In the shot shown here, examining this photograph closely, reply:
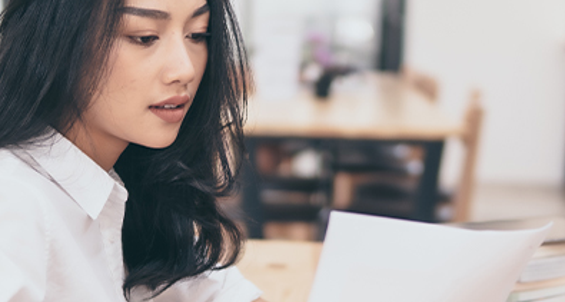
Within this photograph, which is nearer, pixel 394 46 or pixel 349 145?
pixel 349 145

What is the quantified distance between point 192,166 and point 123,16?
11.6 inches

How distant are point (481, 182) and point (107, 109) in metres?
5.56

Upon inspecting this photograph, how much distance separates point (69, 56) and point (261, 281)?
707mm

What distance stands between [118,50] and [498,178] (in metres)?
5.65

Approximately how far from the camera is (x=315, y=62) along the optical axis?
4387mm

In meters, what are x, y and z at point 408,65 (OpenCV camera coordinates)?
(0.87, -0.59, 6.39)

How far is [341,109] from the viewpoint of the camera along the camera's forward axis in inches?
142

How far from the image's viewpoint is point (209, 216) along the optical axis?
1186 millimetres

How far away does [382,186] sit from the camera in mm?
3642

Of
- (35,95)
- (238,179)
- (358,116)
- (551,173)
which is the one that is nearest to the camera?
(35,95)

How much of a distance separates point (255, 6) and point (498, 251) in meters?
5.79

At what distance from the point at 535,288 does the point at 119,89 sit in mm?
608

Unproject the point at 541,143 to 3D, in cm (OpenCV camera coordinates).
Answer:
(177, -5, 625)

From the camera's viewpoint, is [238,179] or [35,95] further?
[238,179]

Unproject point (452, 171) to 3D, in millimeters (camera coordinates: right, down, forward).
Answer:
(1212, 141, 6551)

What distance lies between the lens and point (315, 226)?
3756 mm

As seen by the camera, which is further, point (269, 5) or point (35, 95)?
point (269, 5)

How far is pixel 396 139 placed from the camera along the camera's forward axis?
3.13 m

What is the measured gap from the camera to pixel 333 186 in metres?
3.69

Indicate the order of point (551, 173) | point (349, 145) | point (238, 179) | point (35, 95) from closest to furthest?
point (35, 95), point (238, 179), point (349, 145), point (551, 173)

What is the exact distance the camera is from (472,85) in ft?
20.6

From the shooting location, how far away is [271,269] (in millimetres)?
1605
